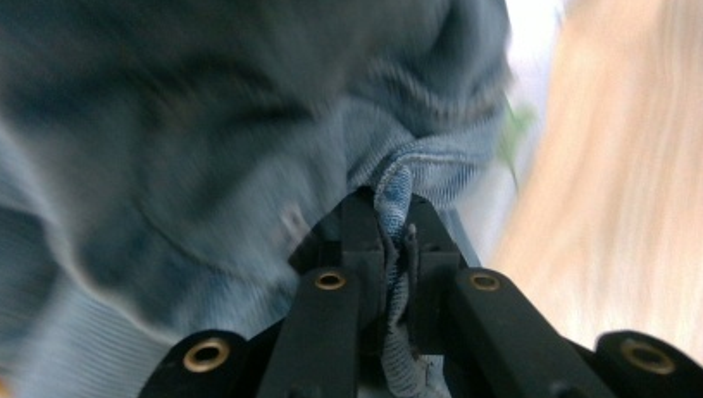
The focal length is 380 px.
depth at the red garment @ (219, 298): Red garment not visible.
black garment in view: No.
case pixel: Not in view.
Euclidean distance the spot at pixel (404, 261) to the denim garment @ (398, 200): 1.6 centimetres.
